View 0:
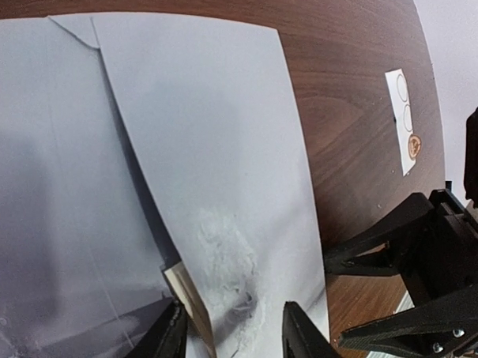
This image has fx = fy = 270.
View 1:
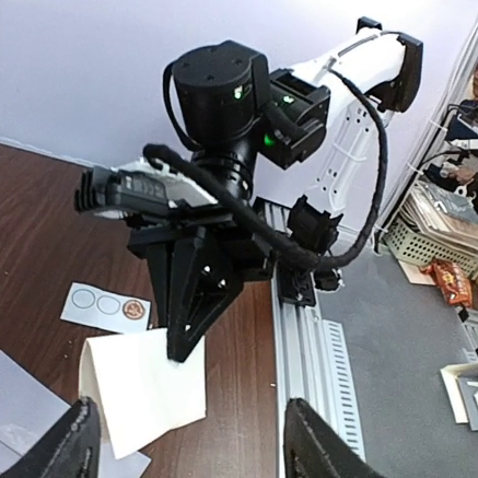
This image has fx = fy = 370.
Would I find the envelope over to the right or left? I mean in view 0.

Left.

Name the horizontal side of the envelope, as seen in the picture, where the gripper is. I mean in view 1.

Right.

